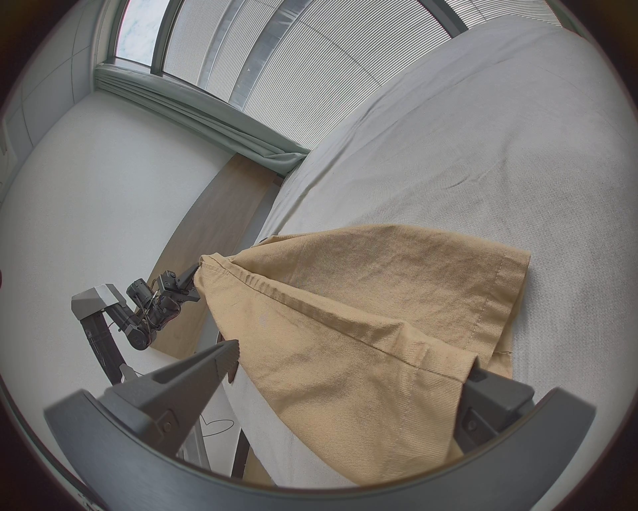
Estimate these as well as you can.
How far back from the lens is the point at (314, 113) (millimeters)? Around 950 mm.
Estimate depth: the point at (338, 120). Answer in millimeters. Around 969 mm.
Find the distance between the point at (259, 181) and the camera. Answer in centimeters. Around 126.4 cm.
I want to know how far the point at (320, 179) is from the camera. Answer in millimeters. Around 581 mm.
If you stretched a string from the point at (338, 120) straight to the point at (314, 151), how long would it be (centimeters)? Around 28.1 cm.
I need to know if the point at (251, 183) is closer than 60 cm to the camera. No.
